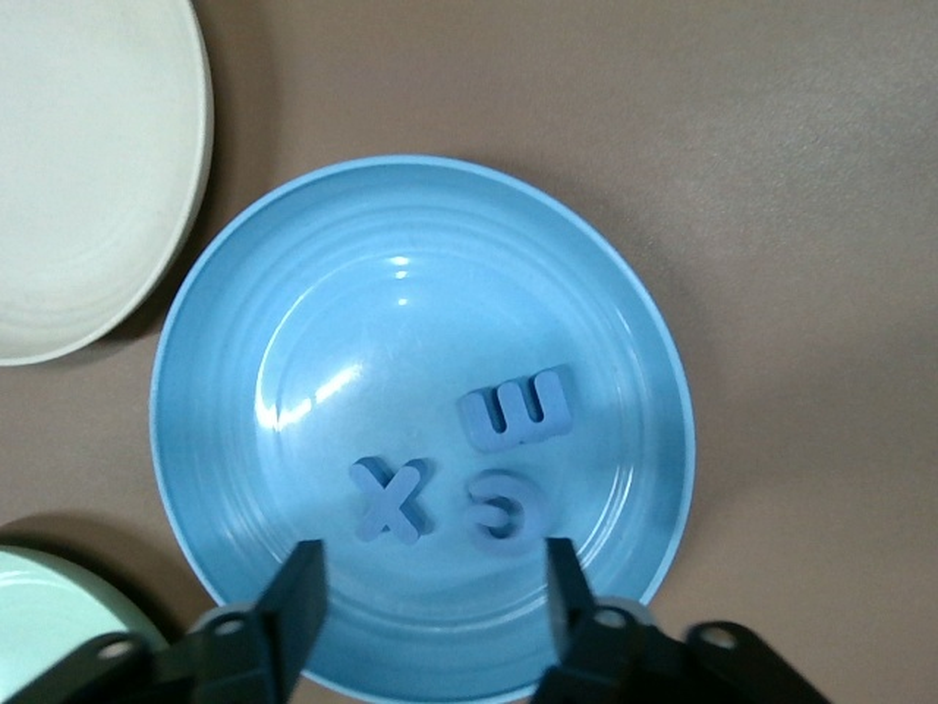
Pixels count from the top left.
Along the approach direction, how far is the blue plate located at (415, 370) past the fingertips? around 6.0 cm
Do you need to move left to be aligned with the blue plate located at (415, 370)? yes
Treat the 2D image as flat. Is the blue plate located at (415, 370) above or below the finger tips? above
